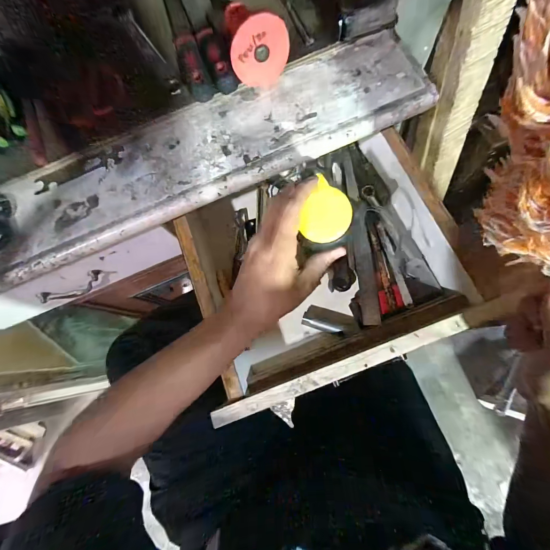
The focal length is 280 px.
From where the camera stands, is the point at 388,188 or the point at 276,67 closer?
the point at 276,67

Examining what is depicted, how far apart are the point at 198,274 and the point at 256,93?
0.874 ft

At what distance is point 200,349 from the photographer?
365 millimetres

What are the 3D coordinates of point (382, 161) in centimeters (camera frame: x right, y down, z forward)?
(16.5, -17.4, 42.4)

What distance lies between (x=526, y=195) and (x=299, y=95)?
11.32 inches

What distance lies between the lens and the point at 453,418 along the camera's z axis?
2.958 ft

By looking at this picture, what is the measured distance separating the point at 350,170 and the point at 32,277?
506 millimetres

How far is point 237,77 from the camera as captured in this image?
36.4 centimetres

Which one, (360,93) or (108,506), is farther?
(360,93)

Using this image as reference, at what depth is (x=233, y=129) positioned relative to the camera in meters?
0.377

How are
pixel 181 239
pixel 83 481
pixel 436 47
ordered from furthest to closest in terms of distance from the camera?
pixel 436 47 > pixel 181 239 > pixel 83 481

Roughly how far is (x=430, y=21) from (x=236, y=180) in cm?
44.5

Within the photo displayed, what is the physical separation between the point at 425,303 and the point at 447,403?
2.463 feet

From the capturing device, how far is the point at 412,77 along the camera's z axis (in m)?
0.359

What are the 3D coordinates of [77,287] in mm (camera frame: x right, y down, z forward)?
(-345, 23, 484)

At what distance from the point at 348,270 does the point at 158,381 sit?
11.85 inches

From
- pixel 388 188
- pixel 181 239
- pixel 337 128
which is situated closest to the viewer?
pixel 337 128

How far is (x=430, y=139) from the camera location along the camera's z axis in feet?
2.266

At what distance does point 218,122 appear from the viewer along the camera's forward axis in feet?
1.251

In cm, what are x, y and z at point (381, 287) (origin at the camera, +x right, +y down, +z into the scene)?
(15.7, 1.9, 40.7)

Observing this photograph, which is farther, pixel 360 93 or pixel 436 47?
pixel 436 47

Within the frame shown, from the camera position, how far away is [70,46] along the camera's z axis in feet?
1.383

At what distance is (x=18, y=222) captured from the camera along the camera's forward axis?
0.383m
